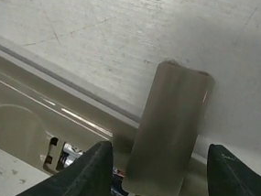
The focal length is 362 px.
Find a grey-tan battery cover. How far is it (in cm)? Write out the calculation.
Pixel: (169, 124)
Edge pixels: (139, 124), (194, 143)
Span in the image = √((194 − 139)² + (143 − 124)²) = 58 px
Actual span ≈ 2.3 cm
Depth = focal length × actual span / span in the image = 362 × 2.3 / 58 = 14.4 cm
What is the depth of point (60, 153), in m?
0.160
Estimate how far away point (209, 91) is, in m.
0.143
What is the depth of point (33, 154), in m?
0.165
